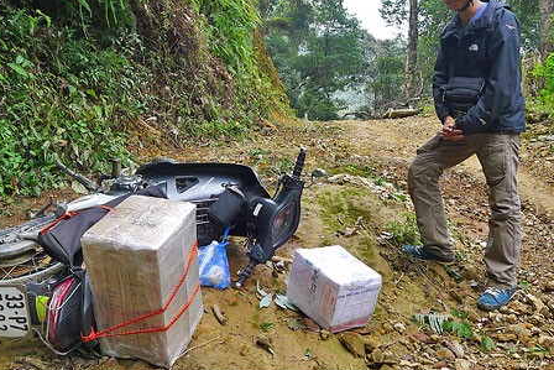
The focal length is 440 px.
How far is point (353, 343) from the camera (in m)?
2.358
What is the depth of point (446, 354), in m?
2.449
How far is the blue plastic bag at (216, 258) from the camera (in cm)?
265.6
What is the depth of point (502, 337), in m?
2.663
